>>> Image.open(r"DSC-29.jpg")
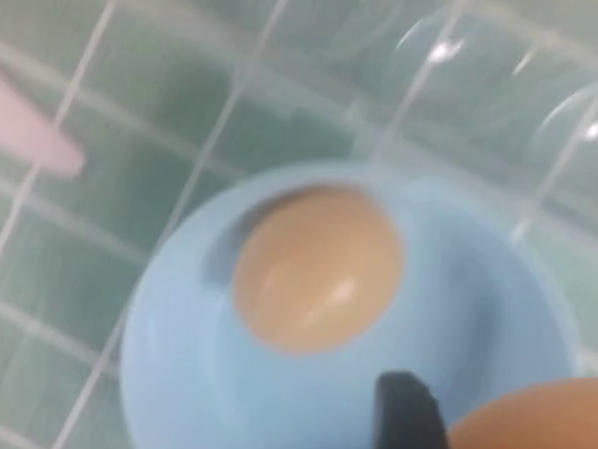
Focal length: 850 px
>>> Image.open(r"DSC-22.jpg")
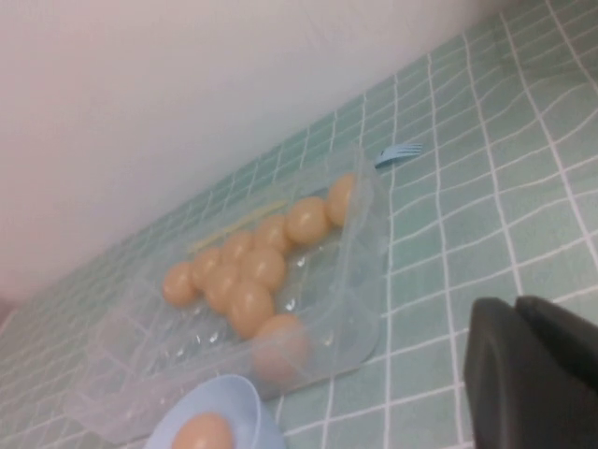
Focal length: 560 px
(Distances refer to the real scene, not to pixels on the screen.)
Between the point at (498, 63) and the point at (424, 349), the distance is 13.6 inches.
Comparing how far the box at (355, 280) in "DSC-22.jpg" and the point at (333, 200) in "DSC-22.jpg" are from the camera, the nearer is the box at (355, 280) in "DSC-22.jpg".
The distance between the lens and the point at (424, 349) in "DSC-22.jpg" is 14.5 inches.
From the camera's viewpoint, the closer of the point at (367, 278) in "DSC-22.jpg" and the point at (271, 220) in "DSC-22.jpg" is the point at (367, 278) in "DSC-22.jpg".
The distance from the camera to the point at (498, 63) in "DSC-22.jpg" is 22.7 inches.
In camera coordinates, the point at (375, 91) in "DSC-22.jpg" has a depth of 29.3 inches.
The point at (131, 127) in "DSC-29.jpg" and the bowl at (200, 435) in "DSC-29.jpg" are 3.9 inches apart.
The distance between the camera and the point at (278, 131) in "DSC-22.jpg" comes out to 32.7 inches.
